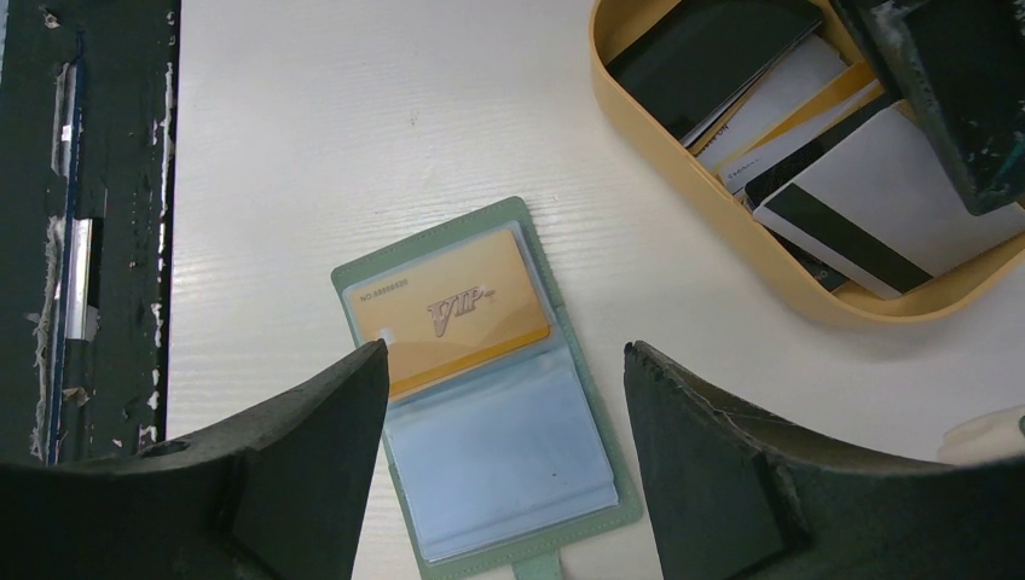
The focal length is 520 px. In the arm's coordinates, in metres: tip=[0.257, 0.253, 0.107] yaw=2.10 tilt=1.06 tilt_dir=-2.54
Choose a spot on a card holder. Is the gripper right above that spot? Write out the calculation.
Card holder: at (510, 476)
Spot straight below the gripper: (533, 361)
Error right in the picture: about -0.010 m
Error up in the picture: about -0.051 m
Picture right, in the arm's axes = (cos(yaw), sin(yaw)) = (cos(2.10), sin(2.10)) = (-0.505, 0.863)
Picture up, in the arm's axes = (-sin(yaw), cos(yaw)) = (-0.863, -0.505)
Move = error right * picture right + error up * picture up = -0.010 * (-0.505, 0.863) + (-0.051) * (-0.863, -0.505) = (0.049, 0.017) m
Goal = tip + move = (0.257, 0.253) + (0.049, 0.017) = (0.306, 0.270) m
Distance to move = sqrt(0.049^2 + 0.017^2) = 0.052 m
Lined up (within 0.02 m)? 0.052 >= 0.02, so no
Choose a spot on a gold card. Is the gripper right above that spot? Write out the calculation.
Gold card: at (453, 308)
Spot straight below the gripper: (533, 361)
Error right in the picture: about -0.037 m
Error up in the picture: about 0.025 m
Picture right, in the arm's axes = (cos(yaw), sin(yaw)) = (cos(2.10), sin(2.10)) = (-0.505, 0.863)
Picture up, in the arm's axes = (-sin(yaw), cos(yaw)) = (-0.863, -0.505)
Move = error right * picture right + error up * picture up = -0.037 * (-0.505, 0.863) + 0.025 * (-0.863, -0.505) = (-0.003, -0.045) m
Goal = tip + move = (0.257, 0.253) + (-0.003, -0.045) = (0.254, 0.208) m
Distance to move = sqrt((-0.003)^2 + (-0.045)^2) = 0.045 m
Lined up (within 0.02 m)? 0.045 >= 0.02, so no
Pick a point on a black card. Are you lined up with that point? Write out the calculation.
Black card: at (717, 41)
Spot straight below the gripper: (533, 361)
Error right in the picture: about 0.088 m
Error up in the picture: about 0.144 m
Picture right, in the arm's axes = (cos(yaw), sin(yaw)) = (cos(2.10), sin(2.10)) = (-0.505, 0.863)
Picture up, in the arm's axes = (-sin(yaw), cos(yaw)) = (-0.863, -0.505)
Move = error right * picture right + error up * picture up = 0.088 * (-0.505, 0.863) + 0.144 * (-0.863, -0.505) = (-0.169, 0.003) m
Goal = tip + move = (0.257, 0.253) + (-0.169, 0.003) = (0.088, 0.256) m
Distance to move = sqrt((-0.169)^2 + 0.003^2) = 0.169 m
Lined up (within 0.02 m)? 0.169 >= 0.02, so no
